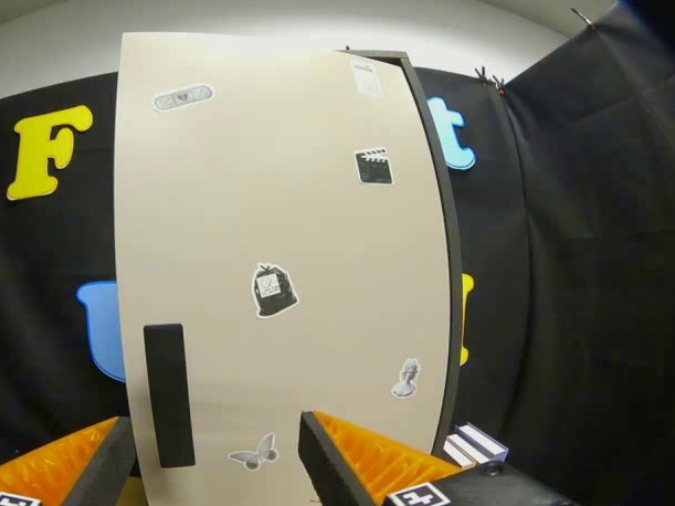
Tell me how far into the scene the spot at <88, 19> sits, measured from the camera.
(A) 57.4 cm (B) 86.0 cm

B

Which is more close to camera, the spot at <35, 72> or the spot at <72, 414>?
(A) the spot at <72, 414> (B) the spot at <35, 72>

A

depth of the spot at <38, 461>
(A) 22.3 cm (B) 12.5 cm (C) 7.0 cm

C

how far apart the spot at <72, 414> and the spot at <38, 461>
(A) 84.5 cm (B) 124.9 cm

A

